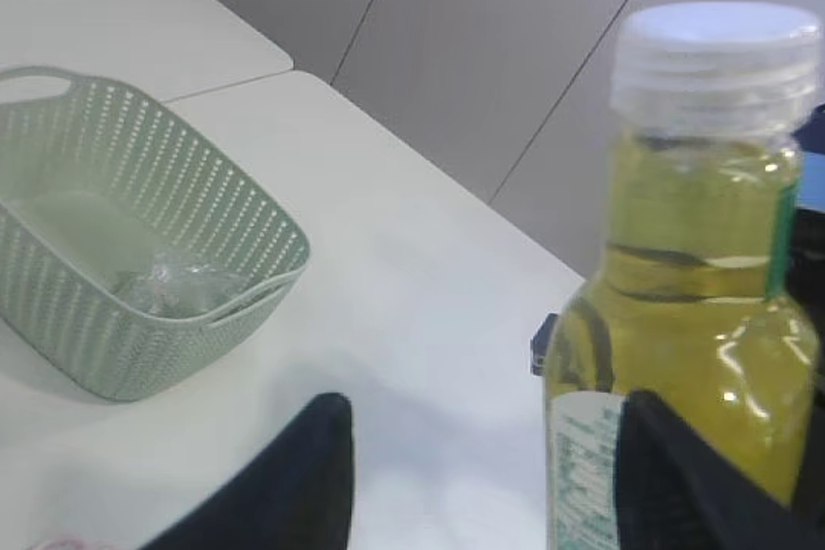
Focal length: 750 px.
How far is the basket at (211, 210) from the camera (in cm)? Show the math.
True size ≈ 17.5 cm
Edge pixels: (12, 328), (189, 126)
Size in pixels = √((189 − 12)² + (328 − 126)²) = 269 px
Distance from the camera = focal length × true size ÷ size in pixels = 750 × 17.5 ÷ 269 = 48.8 cm
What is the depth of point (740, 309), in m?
0.186
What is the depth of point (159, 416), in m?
0.458
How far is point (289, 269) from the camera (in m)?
0.510
